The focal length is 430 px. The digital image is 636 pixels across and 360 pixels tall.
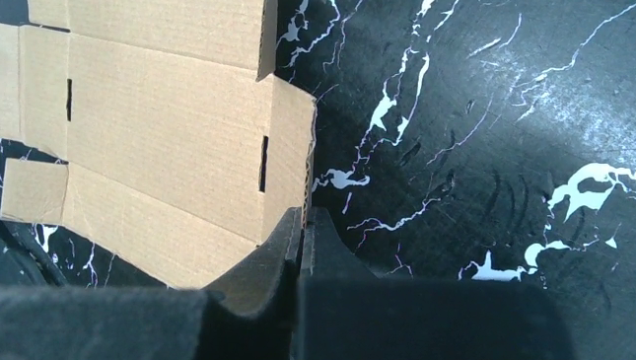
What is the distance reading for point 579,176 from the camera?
0.167 metres

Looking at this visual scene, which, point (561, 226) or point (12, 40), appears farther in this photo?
point (12, 40)

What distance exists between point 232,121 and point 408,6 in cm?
10.4

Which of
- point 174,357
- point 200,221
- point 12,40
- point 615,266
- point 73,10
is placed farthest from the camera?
point 12,40

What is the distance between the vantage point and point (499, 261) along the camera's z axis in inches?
7.23

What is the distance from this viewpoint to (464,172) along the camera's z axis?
18.8 centimetres

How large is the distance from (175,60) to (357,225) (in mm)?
134

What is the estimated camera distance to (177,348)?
1.23 inches

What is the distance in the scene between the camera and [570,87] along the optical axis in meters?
0.167

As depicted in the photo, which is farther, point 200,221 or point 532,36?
point 200,221

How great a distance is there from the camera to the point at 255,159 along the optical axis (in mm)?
219

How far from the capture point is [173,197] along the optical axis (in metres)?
0.256

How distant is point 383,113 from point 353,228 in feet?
0.191

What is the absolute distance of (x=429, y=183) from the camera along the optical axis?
0.640 feet

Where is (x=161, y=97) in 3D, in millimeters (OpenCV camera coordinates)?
(-90, -48, 246)

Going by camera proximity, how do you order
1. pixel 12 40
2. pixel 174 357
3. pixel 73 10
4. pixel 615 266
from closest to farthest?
pixel 174 357
pixel 615 266
pixel 73 10
pixel 12 40

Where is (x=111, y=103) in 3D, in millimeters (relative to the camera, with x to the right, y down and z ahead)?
(-130, -49, 270)

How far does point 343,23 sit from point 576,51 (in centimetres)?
10.4

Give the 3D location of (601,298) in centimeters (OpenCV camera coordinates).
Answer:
(11.3, 4.7, 16.7)

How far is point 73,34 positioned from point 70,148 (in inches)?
3.05

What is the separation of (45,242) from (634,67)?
0.383m

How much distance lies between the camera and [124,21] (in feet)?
0.818
